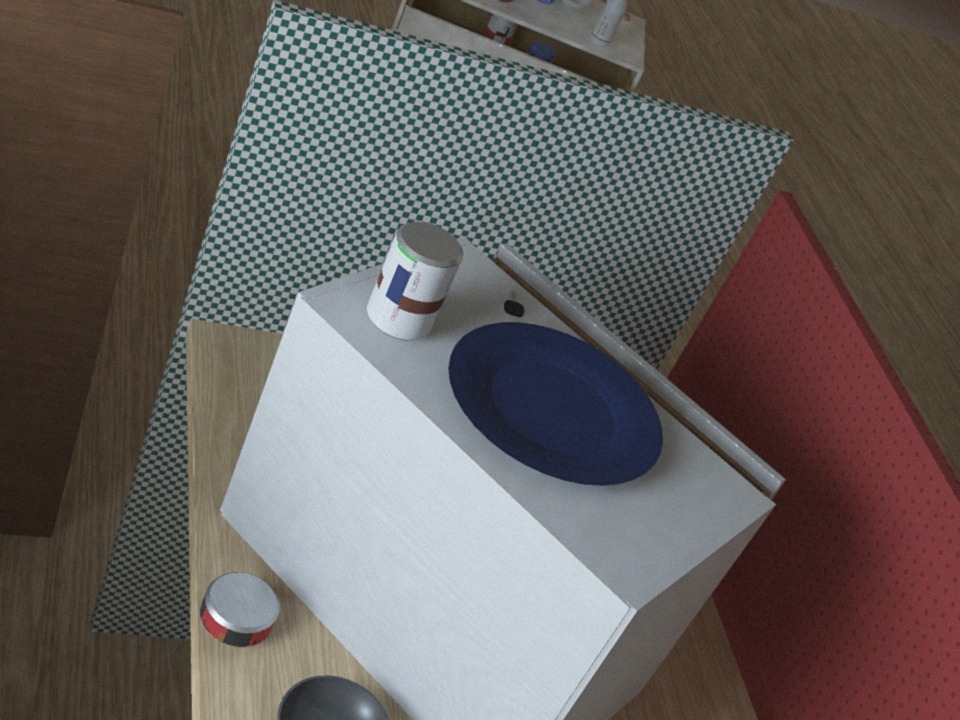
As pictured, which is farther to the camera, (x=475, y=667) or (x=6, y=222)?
(x=6, y=222)

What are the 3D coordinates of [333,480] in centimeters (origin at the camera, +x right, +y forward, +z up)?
(-16.2, 148.3, -13.3)

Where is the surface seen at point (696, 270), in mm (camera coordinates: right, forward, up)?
(321, 1991, 133)

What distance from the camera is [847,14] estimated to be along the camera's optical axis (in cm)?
635.3

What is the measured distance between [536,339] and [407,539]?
0.268m

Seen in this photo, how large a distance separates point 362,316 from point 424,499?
210 millimetres

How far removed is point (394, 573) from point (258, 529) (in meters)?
0.221

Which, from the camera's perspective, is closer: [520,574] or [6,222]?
[520,574]

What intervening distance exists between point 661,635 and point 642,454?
0.702 feet

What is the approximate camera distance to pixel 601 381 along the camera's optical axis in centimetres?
150.0

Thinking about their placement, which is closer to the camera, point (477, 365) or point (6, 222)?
point (477, 365)

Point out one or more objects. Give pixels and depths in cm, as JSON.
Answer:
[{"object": "key", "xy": [513, 306], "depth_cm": 155.7}]

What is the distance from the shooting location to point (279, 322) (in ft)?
6.307

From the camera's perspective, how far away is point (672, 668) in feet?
5.641

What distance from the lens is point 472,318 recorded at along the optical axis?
1.516m

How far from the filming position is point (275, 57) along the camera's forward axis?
1640mm

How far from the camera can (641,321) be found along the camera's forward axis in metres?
2.042

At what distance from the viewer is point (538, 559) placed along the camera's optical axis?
1317 millimetres
